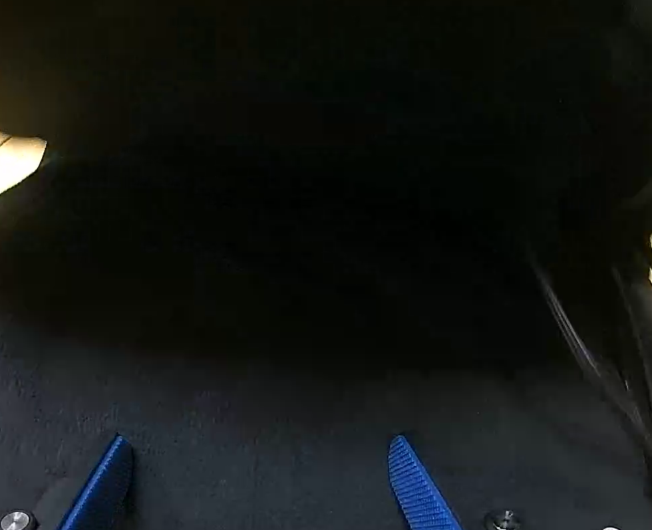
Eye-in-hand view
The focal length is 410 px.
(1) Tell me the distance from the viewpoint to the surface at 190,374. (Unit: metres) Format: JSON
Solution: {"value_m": 0.121}
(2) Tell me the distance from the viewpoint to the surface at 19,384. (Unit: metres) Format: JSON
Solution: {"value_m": 0.105}
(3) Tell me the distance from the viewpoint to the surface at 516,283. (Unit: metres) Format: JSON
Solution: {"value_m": 0.167}
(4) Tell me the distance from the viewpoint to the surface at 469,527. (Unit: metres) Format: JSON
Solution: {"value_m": 0.073}
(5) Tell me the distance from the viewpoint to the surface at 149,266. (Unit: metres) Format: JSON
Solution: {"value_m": 0.143}
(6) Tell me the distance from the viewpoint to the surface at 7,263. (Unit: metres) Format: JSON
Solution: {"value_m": 0.132}
